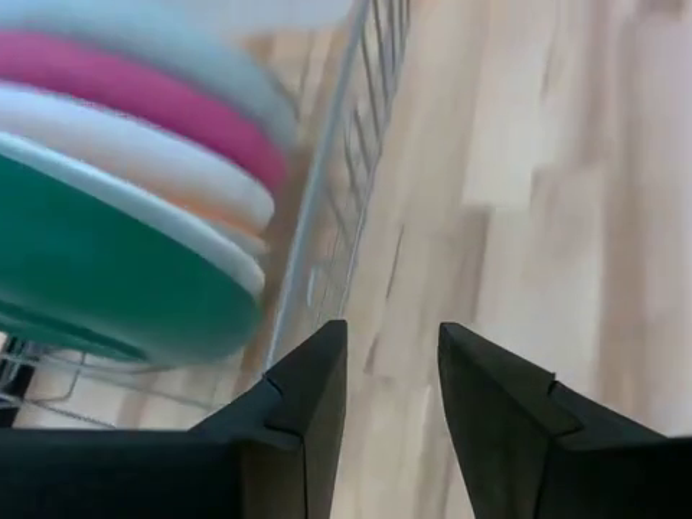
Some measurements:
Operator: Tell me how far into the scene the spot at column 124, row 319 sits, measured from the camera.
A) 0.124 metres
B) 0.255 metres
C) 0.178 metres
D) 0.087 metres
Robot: C
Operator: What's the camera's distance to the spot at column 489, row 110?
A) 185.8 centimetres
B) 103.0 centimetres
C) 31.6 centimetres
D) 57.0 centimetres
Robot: C
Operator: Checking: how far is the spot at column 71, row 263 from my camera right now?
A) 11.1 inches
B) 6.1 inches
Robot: B
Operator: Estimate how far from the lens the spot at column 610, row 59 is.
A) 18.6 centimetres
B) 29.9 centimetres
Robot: B
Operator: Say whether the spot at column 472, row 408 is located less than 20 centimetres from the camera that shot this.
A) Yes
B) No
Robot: A
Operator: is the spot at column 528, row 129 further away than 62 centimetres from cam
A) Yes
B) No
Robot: B
